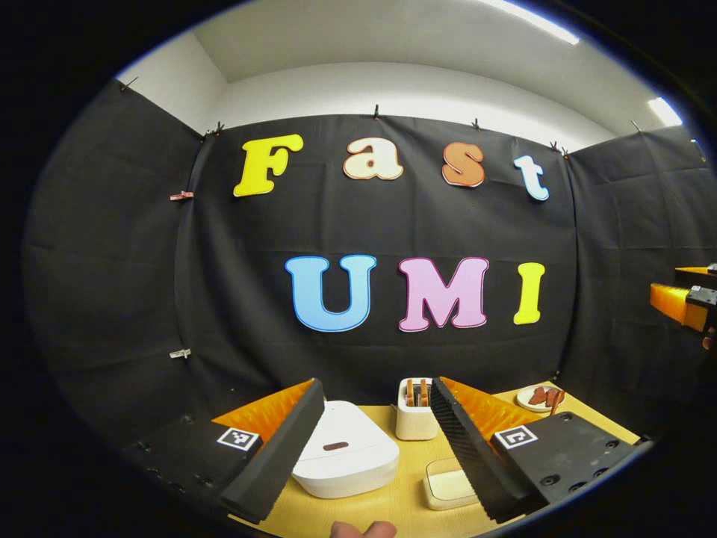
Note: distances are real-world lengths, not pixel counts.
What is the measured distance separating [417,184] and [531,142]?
0.826 metres

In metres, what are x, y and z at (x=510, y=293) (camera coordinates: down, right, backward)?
(0.109, 0.614, -0.828)

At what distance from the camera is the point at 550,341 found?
2.656 feet

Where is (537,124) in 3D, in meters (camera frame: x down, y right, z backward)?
(-1.100, 1.145, -0.952)

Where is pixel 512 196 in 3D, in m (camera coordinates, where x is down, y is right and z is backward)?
(-0.373, 0.674, -0.856)

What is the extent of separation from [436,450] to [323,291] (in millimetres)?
694

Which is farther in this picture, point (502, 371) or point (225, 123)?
point (225, 123)

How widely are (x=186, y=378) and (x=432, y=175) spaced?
4.641 ft

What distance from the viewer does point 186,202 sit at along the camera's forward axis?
82.2cm

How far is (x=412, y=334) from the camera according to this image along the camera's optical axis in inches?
32.23

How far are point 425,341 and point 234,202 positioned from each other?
0.964 m

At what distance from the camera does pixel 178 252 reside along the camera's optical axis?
2.631 ft

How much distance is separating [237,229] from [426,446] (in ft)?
3.480

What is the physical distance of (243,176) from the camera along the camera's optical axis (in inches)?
33.56

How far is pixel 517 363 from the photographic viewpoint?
805 millimetres

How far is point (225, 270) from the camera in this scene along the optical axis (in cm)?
83.4

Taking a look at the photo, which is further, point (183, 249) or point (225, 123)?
point (225, 123)

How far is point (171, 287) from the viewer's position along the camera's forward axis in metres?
0.765

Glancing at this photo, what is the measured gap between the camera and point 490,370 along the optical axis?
2.640ft

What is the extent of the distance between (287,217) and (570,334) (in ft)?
4.740

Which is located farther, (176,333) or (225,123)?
(225,123)
